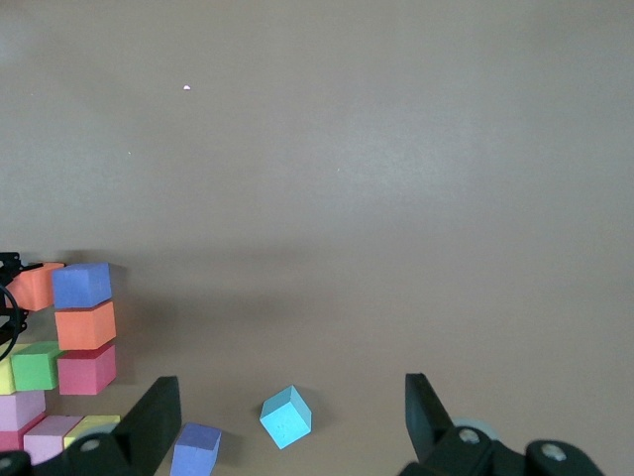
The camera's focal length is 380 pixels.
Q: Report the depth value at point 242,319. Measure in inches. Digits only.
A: 25.5
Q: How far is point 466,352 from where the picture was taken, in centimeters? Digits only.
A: 64.7
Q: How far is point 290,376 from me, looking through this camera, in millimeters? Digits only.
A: 658
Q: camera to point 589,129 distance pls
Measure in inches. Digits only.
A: 23.7
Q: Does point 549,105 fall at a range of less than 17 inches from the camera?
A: No.
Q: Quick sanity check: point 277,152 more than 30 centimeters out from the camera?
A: Yes.
